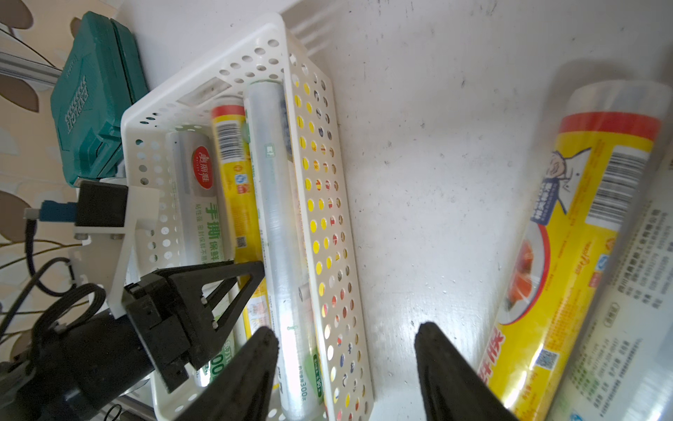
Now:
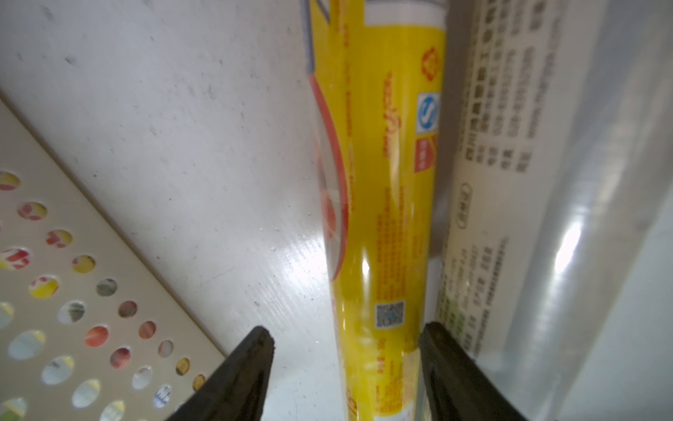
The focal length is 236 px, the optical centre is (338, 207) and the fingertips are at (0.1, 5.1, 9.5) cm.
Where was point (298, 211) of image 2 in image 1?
[474, 276]
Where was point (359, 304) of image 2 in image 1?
[526, 344]
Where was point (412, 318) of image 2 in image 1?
[558, 370]
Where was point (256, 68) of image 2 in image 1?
[484, 198]
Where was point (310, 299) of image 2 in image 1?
[453, 337]
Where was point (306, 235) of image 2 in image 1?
[472, 293]
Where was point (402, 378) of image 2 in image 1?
[535, 411]
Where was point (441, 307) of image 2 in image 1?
[575, 376]
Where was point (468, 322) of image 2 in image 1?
[601, 386]
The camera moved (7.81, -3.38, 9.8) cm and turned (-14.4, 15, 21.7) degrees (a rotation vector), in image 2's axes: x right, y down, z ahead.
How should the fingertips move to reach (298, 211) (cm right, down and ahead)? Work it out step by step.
In image 1: (474, 276)
Lens distortion: small
With the camera's turn undone = (474, 276) rotated by (14.4, -15, -21.7) degrees = (404, 175)
Shift in x = 404 - 298 = 106 px
Pixels from centre = 404 - 338 = 66 px
Depth = (focal length * move right - pixels from centre * move ahead) / shift = (236 * 7.81 - 66 * 9.8) / 106 = (1843.16 - 646.8) / 106 = 1196.36 / 106 = 11.3 cm
Right of the camera = (x - centre x) * depth / focal length = (298 - 338) * 11.3 / 236 = -1.9 cm
Down from the camera = (y - centre y) * depth / focal length = (211 - 207) * 11.3 / 236 = 0.2 cm
Offset = (right, down, depth) - fingertips = (-1.9, 0.2, 11.3) - (0.1, 5.1, 9.5) = (-2.0, -4.9, 1.8) cm
Between the fingers? no
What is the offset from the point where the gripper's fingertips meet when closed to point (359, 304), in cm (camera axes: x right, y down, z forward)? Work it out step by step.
In image 1: (526, 344)
Lens distortion: small, but non-square pixels can throw off triangulation
Depth by eye: about 7.8 cm
Right of the camera: about 0.7 cm
Down from the camera: about 3.0 cm
Offset = (right, down, depth) - fingertips = (0.7, 3.0, 7.8) - (0.1, 5.1, 9.5) = (0.6, -2.1, -1.7) cm
Between the fingers? no
